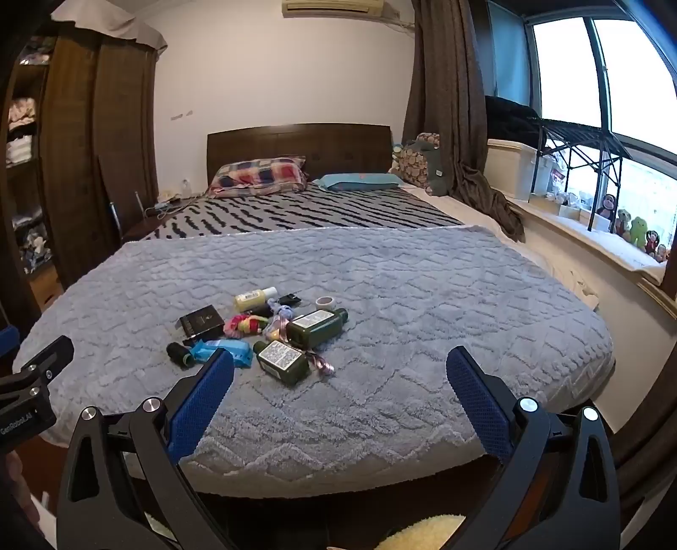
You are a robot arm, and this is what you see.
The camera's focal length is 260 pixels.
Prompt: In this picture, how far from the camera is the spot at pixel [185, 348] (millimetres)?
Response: 335 mm

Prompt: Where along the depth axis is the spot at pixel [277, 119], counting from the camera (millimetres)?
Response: 1726 mm

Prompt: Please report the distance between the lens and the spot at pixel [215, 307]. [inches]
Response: 18 in

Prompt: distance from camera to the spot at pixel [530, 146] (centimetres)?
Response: 103 cm

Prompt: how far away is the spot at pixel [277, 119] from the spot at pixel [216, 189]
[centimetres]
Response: 76 cm

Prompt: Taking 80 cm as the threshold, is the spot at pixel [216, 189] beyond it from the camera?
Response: yes

